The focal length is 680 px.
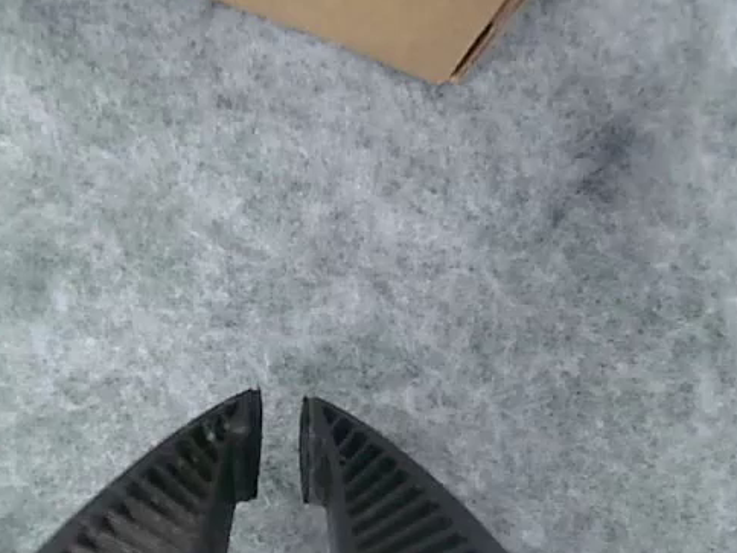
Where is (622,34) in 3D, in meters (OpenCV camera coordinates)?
(0.058, -0.055, 0.163)

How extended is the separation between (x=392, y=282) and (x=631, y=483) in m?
0.07

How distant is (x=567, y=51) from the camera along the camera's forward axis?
0.16 metres

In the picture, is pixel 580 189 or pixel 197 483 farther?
pixel 580 189

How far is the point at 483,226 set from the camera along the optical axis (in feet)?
0.50

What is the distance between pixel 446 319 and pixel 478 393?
1.7 cm

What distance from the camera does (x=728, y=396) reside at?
0.16 m

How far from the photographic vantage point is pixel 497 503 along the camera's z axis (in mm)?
145

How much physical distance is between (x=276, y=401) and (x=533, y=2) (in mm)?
106

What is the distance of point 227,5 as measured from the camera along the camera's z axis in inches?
5.86

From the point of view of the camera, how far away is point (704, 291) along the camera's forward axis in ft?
0.52

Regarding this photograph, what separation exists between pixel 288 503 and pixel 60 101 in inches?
3.72

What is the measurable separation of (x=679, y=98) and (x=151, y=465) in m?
0.14

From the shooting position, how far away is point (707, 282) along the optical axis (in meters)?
0.16

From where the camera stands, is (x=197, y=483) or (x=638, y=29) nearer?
(x=197, y=483)

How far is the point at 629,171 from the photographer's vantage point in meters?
0.16

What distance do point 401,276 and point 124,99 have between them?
6.9 cm

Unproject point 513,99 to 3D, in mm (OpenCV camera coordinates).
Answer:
(32, -39, 157)

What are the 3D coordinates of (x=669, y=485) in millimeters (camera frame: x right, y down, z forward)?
(66, 46, 152)

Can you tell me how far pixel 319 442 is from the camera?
4.64 inches

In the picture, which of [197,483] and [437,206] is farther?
[437,206]
